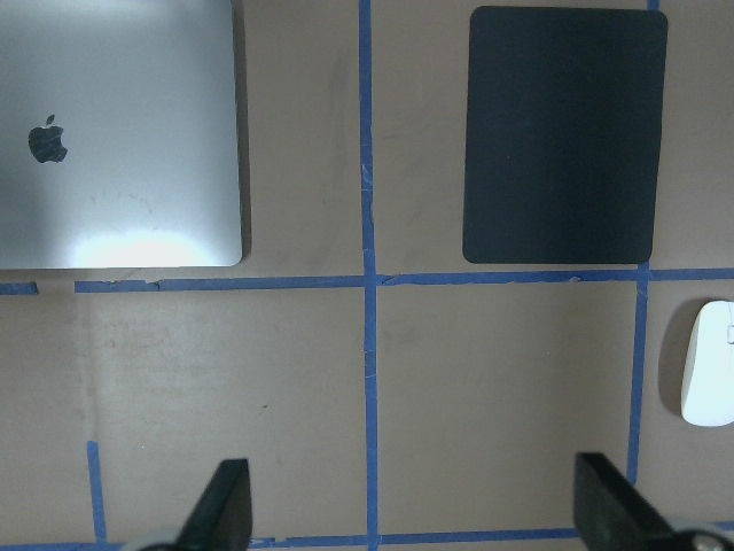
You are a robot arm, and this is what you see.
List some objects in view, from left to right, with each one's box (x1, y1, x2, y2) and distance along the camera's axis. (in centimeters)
1. silver laptop: [0, 0, 242, 269]; 42.6 cm
2. black mouse pad: [463, 7, 667, 264]; 43.7 cm
3. white computer mouse: [681, 301, 734, 427]; 46.3 cm

